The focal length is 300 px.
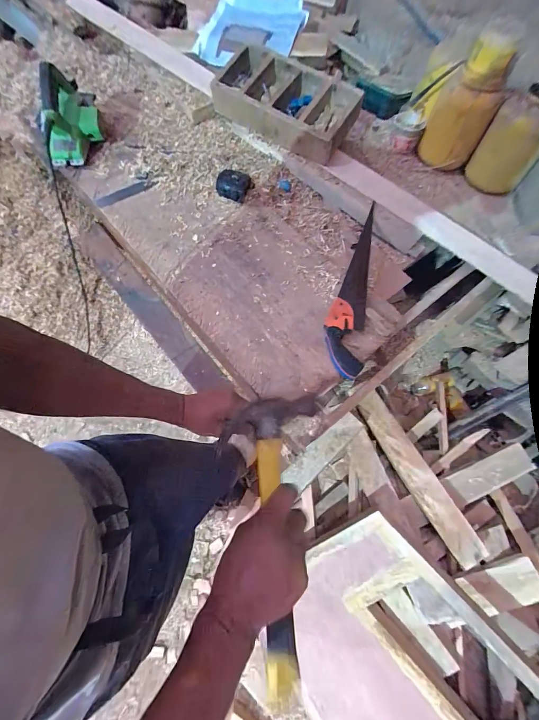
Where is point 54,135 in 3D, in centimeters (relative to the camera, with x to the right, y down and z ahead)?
(-56.0, -58.3, 79.3)

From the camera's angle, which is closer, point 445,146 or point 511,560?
point 511,560

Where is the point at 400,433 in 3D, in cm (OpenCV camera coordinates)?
(39.0, 22.0, 90.7)

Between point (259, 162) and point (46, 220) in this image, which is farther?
point (46, 220)

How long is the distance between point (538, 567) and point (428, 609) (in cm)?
33.8

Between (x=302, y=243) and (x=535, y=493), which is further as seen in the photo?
(x=535, y=493)

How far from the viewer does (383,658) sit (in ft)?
2.47

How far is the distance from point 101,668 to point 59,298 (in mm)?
1274

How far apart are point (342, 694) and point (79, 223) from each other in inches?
68.16

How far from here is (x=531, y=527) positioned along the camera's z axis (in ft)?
2.91

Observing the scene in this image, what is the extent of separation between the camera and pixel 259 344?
2.062 feet

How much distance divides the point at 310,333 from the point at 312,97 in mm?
661

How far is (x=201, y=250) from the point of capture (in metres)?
0.72

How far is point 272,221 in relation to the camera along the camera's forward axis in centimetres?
77.8

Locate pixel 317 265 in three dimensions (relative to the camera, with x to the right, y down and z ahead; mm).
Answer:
(115, -222, 722)

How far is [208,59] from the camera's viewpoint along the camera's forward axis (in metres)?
0.89

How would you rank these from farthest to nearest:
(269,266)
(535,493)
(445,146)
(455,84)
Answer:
(535,493), (445,146), (455,84), (269,266)

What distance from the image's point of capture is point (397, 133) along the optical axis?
932 millimetres

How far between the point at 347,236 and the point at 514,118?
50.2cm

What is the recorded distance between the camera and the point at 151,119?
38.20 inches

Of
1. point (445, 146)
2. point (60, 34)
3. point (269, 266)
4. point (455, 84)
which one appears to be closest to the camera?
point (269, 266)

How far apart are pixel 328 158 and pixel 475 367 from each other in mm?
812

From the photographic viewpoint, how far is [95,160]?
840mm
